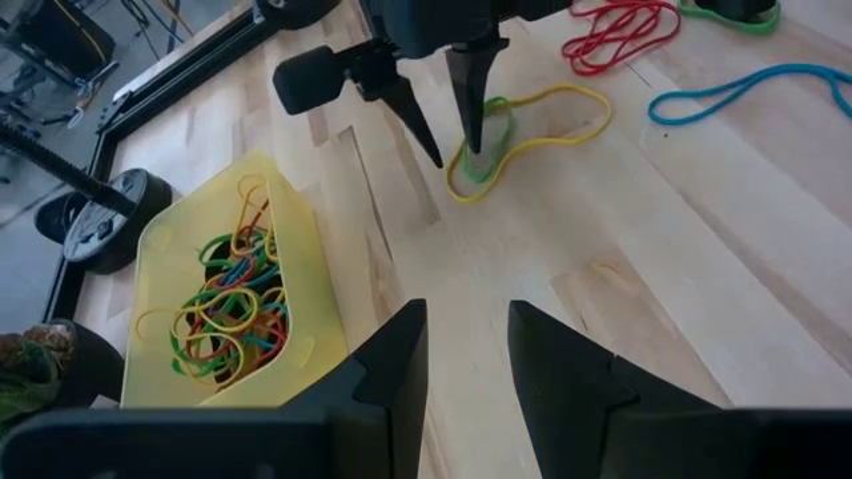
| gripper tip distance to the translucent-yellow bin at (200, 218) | 32 centimeters. |
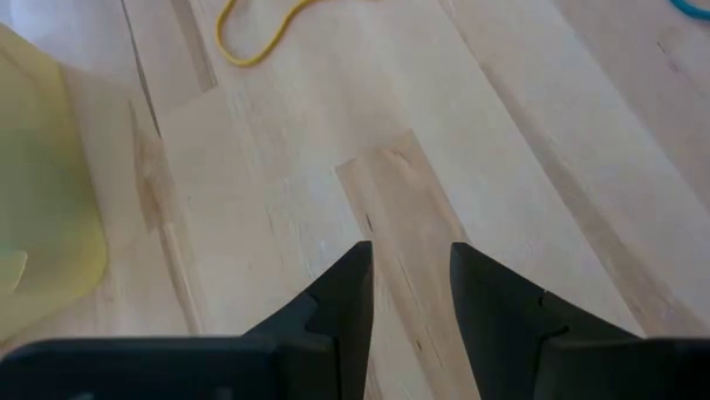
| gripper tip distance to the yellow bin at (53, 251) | 18 centimeters. |
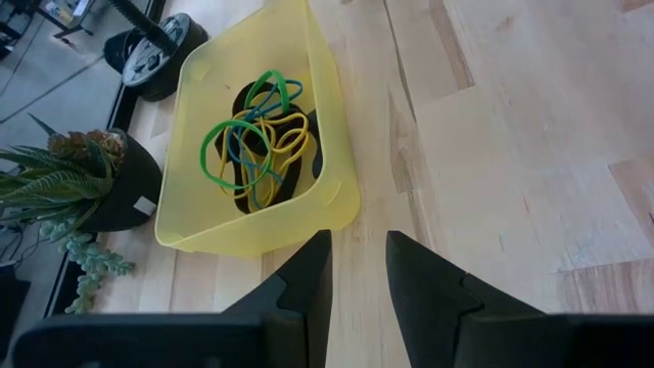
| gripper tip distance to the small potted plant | 25 centimeters. |
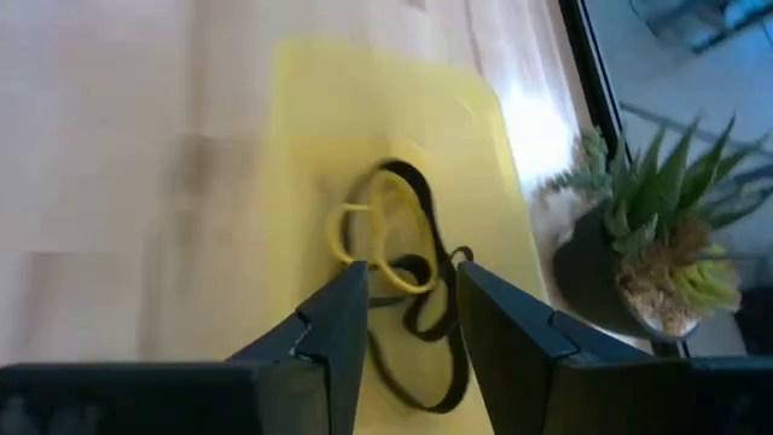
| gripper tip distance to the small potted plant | 18 centimeters. |
